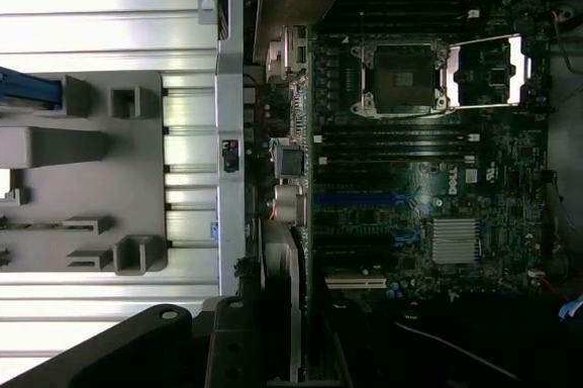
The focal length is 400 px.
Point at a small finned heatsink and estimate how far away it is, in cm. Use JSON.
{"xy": [456, 240], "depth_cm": 38.6}
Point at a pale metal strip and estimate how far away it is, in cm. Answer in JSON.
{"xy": [295, 316], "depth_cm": 11.8}
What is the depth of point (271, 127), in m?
0.384
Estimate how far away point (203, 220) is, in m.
0.415
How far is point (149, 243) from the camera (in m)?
0.387
